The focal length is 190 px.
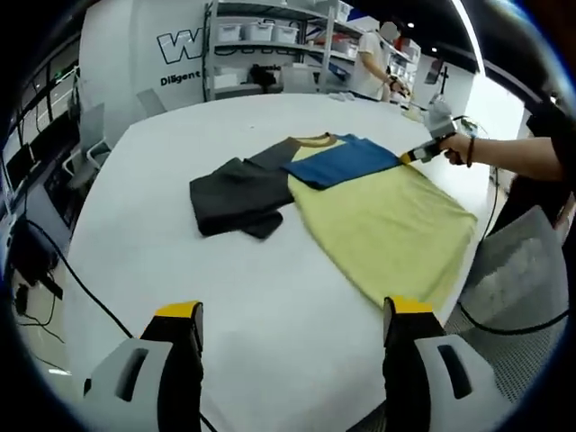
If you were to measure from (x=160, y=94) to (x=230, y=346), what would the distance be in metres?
2.714

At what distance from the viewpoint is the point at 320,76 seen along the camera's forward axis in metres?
2.092

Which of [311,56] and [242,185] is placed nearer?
[242,185]

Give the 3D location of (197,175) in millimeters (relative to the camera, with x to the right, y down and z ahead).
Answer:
(-170, -71, 306)

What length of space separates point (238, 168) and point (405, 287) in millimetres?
314

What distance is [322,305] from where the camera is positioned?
0.168 m

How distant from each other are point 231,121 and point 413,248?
1.951 feet

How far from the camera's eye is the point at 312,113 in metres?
0.656

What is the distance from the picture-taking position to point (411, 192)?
325 millimetres

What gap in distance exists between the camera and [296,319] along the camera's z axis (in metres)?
0.157

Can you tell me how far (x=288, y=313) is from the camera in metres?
0.161

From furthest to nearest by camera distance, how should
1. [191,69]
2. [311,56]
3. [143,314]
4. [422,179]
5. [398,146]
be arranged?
[311,56] > [191,69] > [398,146] > [422,179] > [143,314]

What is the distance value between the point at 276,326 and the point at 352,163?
1.063 feet

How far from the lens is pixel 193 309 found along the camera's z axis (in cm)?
8.5

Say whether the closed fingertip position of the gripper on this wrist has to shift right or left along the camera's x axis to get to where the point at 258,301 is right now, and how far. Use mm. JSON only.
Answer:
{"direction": "left", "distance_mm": 30}

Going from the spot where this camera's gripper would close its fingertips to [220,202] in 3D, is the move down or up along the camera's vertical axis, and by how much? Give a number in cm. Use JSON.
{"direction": "up", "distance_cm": 6.9}

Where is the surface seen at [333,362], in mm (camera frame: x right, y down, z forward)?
(36, 127, 128)

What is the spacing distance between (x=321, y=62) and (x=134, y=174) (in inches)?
133.56

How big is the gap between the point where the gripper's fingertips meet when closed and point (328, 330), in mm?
70

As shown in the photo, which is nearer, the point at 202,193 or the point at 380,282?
the point at 380,282

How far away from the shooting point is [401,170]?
38.6 centimetres

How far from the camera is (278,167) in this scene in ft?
1.081

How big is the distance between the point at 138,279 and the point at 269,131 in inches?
17.71

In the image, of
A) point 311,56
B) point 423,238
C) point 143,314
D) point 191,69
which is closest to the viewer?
point 143,314

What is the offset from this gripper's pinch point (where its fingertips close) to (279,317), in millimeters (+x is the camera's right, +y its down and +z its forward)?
(-10, 42, 33)

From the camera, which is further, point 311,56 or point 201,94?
point 311,56

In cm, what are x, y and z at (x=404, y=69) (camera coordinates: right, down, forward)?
(247.5, -323.0, 272.5)
